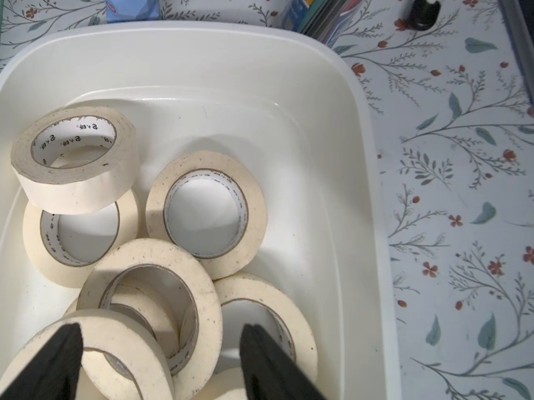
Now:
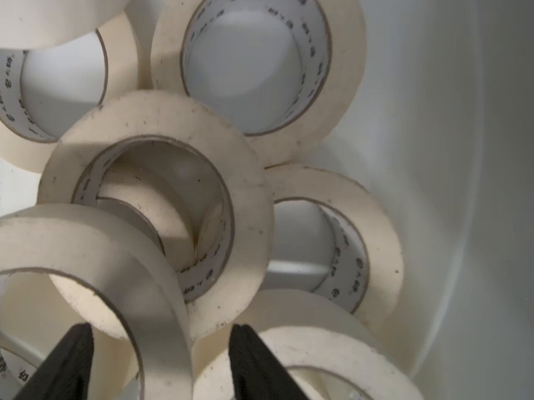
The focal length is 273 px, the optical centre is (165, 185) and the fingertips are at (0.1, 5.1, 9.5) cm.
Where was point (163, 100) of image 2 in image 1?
[153, 243]
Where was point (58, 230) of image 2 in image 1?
[99, 324]
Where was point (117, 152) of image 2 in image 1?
[125, 273]
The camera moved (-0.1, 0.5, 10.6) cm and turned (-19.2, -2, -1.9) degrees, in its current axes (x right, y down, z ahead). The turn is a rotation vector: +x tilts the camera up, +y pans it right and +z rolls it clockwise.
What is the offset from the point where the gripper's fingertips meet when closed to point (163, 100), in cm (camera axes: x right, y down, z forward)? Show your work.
Match in image 1: (153, 243)
Lens distortion: small, but non-square pixels can throw off triangulation
Estimated depth ≈ 12.7 cm
Right of the camera ≈ -0.1 cm
Down from the camera ≈ -3.7 cm
Offset = (right, down, depth) - fingertips = (-0.1, -3.7, 12.7) - (0.1, 5.1, 9.5) = (-0.2, -8.8, 3.2) cm
Is that point where the fingertips would close? no
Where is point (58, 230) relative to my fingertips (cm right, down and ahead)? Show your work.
Match in image 1: (99, 324)
Lens distortion: small
Corrected for the turn = (99, 324) rotated by (19.2, 2, 1.9) degrees = (112, 220)
Parallax in x = 112 - 58 = 54 px
Pixels from centre = 112 - 165 = -53 px
Depth = (focal length · move right - pixels from centre · move ahead) / parallax = (273 · (-0.1) - (-53) · 10.6) / 54 = (-27.3 - (-561.8)) / 54 = 534.5 / 54 = 9.9 cm
Right of the camera = (x - centre x) · depth / focal length = (58 - 165) · 9.9 / 273 = -3.9 cm
Down from the camera = (y - centre y) · depth / focal length = (230 - 185) · 9.9 / 273 = 1.6 cm
Offset = (right, down, depth) - fingertips = (-3.9, 1.6, 9.9) - (0.1, 5.1, 9.5) = (-4.0, -3.5, 0.4) cm
Is that point where the fingertips would close? no
